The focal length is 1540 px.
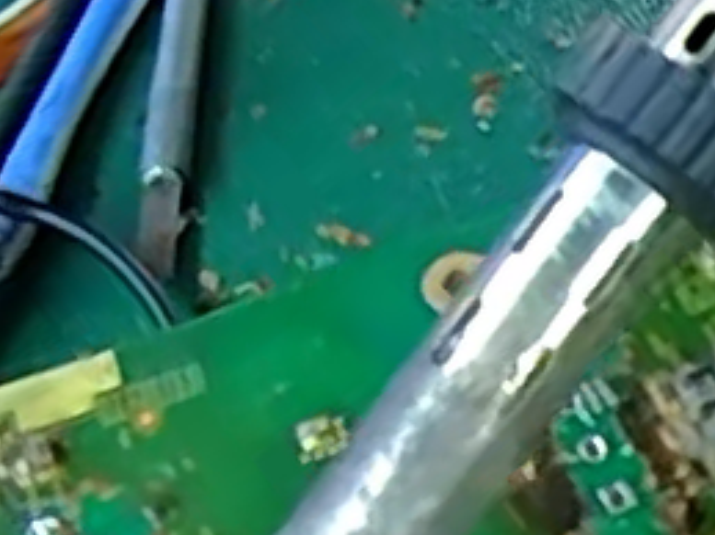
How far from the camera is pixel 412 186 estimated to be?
242mm

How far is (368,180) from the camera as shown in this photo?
24.3 centimetres

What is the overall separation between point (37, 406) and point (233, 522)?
25 millimetres

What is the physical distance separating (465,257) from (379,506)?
0.04m

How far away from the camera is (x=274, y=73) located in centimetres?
26.3

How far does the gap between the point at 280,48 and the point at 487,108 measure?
40 mm

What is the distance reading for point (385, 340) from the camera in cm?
14.7

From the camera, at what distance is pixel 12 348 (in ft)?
0.73

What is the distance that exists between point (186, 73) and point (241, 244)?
0.04 meters

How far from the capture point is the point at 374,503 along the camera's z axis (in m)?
0.11

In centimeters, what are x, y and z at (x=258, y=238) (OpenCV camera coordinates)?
(-1.5, -0.4, 23.5)

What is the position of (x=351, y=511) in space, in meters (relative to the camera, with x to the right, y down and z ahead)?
(0.000, 0.018, 0.113)

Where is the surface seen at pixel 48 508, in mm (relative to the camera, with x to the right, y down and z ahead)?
(-28, 22, 140)

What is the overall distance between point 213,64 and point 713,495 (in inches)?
6.00

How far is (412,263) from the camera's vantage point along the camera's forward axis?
0.15 metres

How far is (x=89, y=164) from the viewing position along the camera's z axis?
251mm

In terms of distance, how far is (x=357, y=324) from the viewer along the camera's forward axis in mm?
149

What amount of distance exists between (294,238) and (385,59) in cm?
4.6
